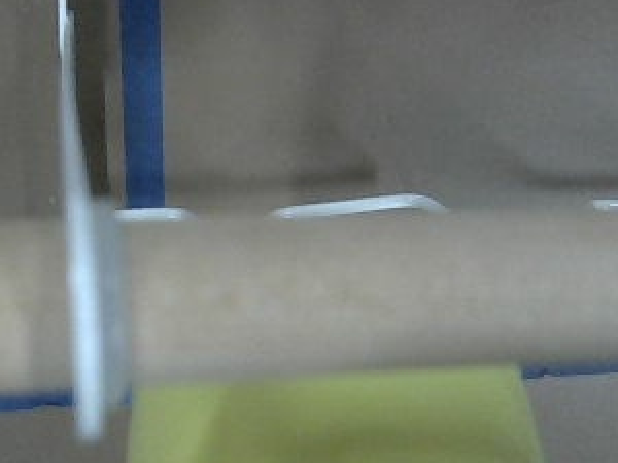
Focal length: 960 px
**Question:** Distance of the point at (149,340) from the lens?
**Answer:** 70 millimeters.

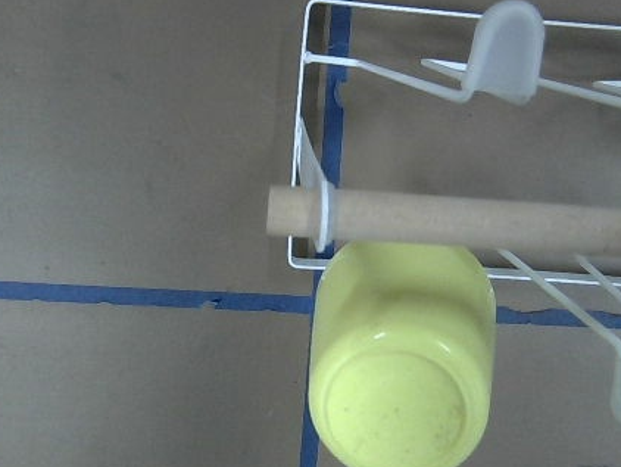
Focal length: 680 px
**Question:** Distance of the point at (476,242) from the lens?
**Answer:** 183 millimeters.

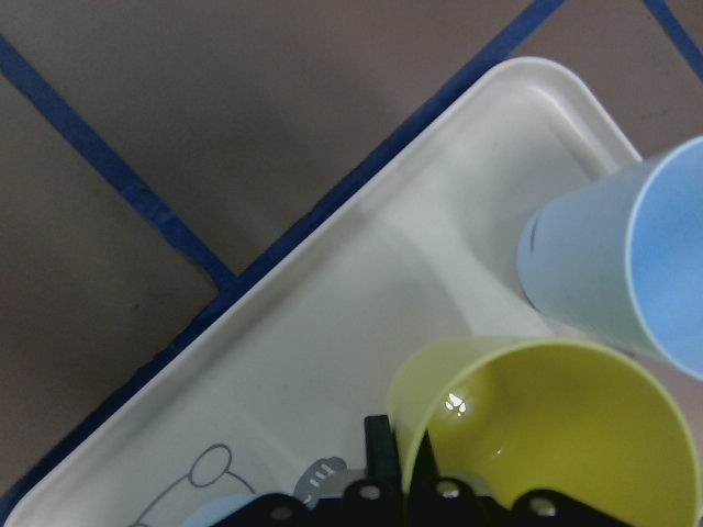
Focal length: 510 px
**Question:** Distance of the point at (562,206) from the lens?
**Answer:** 196 millimeters.

